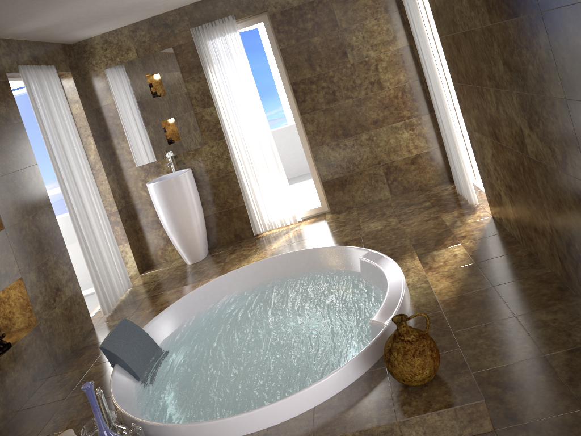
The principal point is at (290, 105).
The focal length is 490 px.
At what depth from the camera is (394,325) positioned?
7.83 feet

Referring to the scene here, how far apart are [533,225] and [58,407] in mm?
3029

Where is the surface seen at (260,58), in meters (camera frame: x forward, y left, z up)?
(21.10, 1.31, 2.00)

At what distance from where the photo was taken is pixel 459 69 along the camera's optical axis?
11.1ft

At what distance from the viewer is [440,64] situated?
4636mm

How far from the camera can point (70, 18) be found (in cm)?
409

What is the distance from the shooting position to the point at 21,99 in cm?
491

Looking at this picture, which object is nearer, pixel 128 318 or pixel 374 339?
pixel 374 339

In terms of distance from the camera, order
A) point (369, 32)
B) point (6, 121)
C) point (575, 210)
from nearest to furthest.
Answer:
1. point (575, 210)
2. point (6, 121)
3. point (369, 32)

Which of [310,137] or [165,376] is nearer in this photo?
[165,376]

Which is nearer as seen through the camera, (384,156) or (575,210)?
(575,210)

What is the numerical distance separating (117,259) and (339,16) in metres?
3.18

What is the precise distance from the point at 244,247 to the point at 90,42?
264 cm

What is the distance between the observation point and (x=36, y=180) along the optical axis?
391 centimetres

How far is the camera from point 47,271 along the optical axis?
147 inches

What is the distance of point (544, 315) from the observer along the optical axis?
2.39m

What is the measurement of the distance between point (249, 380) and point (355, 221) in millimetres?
2300

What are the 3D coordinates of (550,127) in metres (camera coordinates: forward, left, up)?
(2.17, -1.15, -0.10)

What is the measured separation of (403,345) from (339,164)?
3.06m

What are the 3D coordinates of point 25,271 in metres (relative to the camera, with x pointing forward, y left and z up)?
(3.50, 1.89, -1.18)

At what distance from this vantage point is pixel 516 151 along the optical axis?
8.93ft

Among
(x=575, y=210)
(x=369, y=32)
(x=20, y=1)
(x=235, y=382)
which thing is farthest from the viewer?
(x=369, y=32)

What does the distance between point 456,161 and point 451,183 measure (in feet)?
2.46
